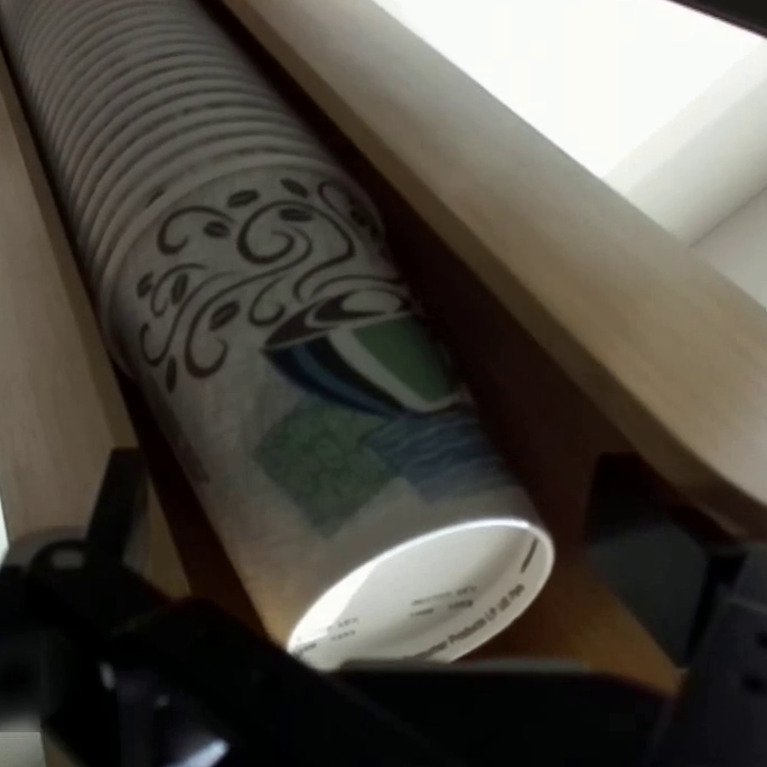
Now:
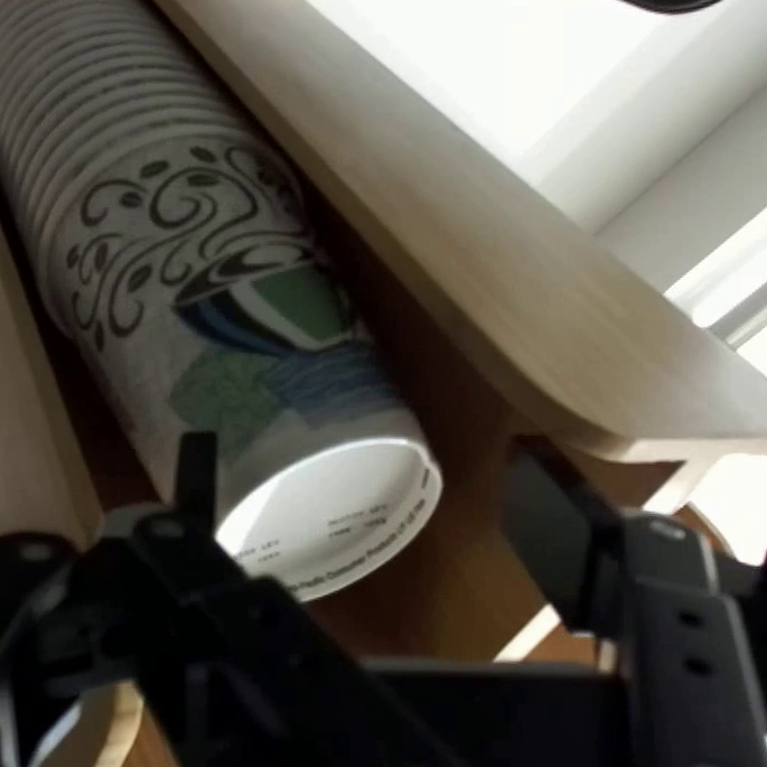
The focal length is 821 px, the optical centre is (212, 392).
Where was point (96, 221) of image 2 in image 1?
[175, 249]
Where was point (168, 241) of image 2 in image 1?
[258, 277]
